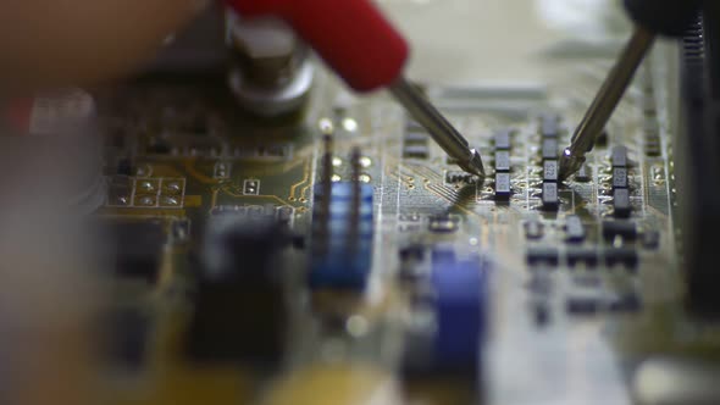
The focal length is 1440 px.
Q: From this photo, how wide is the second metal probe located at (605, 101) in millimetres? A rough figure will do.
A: ~2 mm
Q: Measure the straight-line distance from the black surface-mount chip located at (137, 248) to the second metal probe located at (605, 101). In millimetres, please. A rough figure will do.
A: ~44 mm
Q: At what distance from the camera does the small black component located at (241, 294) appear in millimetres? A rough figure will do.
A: ~119 mm
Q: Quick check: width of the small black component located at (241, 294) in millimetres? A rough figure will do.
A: ~7 mm
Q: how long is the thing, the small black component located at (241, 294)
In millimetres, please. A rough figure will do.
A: ~12 mm
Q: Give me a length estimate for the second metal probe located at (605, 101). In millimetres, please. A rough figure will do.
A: ~16 mm
